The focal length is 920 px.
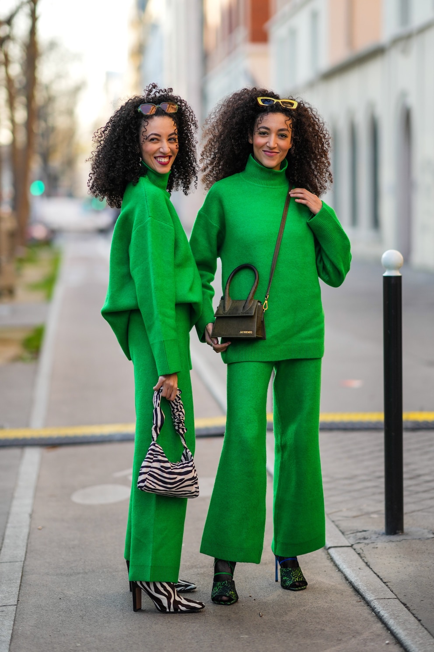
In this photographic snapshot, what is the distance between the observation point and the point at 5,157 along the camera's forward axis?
244 ft

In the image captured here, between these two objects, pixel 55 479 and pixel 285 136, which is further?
pixel 55 479

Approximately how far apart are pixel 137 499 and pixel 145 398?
39 cm

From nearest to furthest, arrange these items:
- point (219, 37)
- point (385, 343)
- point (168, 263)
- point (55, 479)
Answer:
point (168, 263)
point (385, 343)
point (55, 479)
point (219, 37)

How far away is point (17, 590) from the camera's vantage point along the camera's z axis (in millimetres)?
3887

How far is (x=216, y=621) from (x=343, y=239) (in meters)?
1.57

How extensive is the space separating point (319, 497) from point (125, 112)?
1.72 m

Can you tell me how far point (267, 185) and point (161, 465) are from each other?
3.92ft

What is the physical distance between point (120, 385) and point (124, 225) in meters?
5.39

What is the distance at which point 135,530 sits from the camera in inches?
139

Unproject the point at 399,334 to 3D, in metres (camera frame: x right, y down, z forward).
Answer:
(0.85, 0.04, 4.30)

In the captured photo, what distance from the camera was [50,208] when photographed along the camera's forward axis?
5262 cm

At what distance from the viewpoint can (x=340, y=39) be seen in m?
27.4

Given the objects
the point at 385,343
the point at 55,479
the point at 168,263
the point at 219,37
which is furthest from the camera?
the point at 219,37

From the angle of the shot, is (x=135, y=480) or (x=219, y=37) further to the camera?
(x=219, y=37)

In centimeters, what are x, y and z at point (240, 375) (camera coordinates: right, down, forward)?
(9, 19, 364)

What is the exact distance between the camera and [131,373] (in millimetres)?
9438

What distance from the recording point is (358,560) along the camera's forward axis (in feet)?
13.3

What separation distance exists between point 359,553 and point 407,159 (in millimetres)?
19525

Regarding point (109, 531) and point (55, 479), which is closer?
point (109, 531)

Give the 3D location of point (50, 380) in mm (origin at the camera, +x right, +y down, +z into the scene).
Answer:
(-1668, 540, 9234)

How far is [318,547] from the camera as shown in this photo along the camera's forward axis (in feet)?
12.4

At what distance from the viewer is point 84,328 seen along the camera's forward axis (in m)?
13.0
